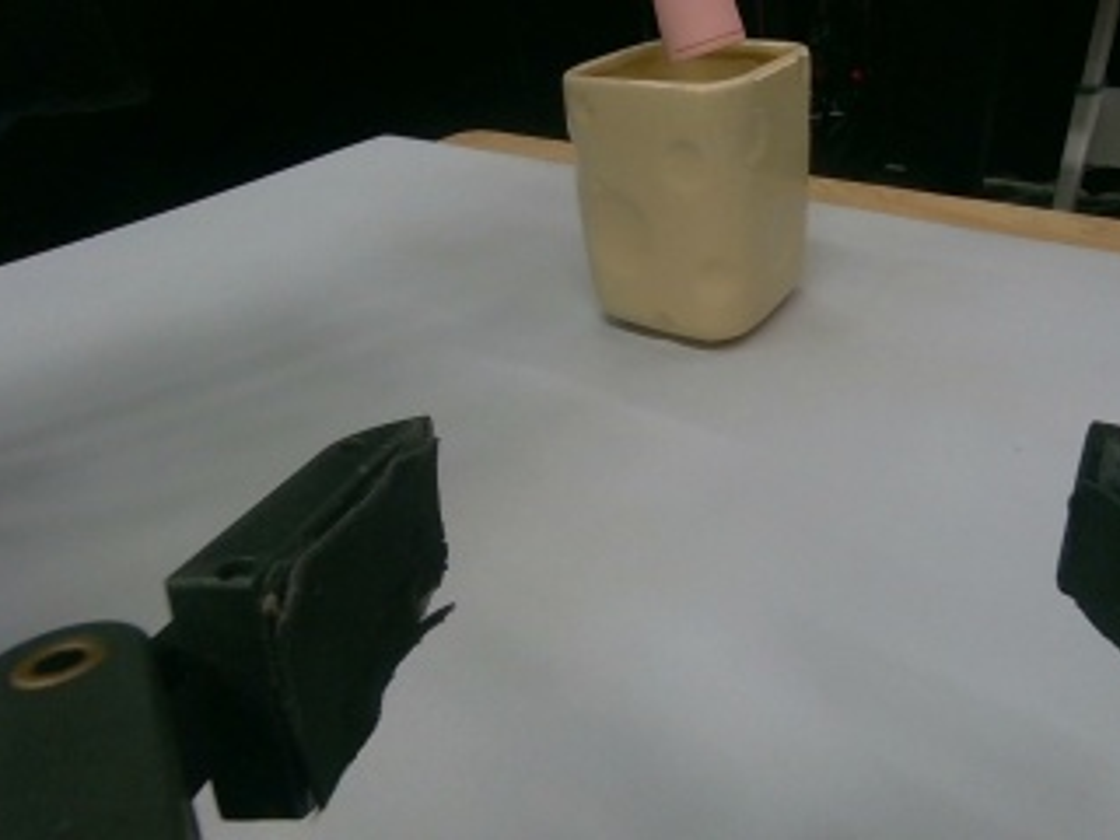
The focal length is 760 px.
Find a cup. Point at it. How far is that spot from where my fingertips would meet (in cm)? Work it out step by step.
Where the fingertips would meet: pixel (734, 463), depth ~ 11.2 cm
Cup: pixel (691, 194), depth ~ 29.1 cm
Forward = object depth - fingertip depth = 29.1 - 11.2 = 17.9 cm
Right of the fingertips ~ -0.2 cm
Down from the fingertips ~ -9.3 cm
Distance = sqrt(forward**2 + right**2 + down**2) = sqrt(17.9**2 + (-0.2)**2 + (-9.3)**2) = 20.2 cm
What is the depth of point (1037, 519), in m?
0.239
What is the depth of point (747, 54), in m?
0.329
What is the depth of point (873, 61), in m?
1.730
